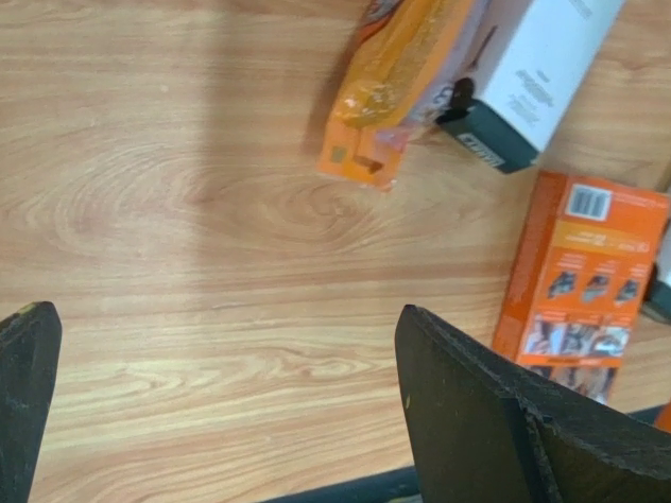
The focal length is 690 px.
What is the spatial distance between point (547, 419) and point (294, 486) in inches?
12.95

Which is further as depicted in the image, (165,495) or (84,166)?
(165,495)

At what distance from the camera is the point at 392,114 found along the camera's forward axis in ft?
1.088

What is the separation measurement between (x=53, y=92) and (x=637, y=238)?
1.188 feet

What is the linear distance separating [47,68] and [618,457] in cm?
25.9

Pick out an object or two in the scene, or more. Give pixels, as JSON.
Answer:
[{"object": "clear orange-trimmed bag", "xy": [412, 36]}]

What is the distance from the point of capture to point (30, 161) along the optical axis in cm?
27.2

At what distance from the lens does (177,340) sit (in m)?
0.330

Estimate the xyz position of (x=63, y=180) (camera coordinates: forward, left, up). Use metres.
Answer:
(0.281, 0.117, 0.030)

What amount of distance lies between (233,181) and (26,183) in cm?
9.6

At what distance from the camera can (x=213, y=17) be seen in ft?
0.986

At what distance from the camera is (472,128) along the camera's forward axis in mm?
362

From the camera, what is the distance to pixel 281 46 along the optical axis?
0.322m

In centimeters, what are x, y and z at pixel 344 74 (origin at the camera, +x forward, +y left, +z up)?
(34.4, -0.3, 8.8)

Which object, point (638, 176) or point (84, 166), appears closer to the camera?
point (84, 166)

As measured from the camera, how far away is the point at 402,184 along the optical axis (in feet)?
1.253

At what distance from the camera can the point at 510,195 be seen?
42.8 centimetres

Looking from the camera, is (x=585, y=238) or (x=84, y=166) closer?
(x=84, y=166)
